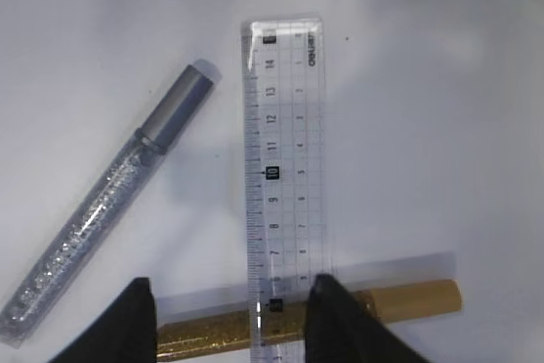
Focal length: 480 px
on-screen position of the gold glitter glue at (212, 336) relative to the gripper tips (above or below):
below
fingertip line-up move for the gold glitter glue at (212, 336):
0.6 cm left, 5.6 cm down
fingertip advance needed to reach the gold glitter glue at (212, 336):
4.6 cm
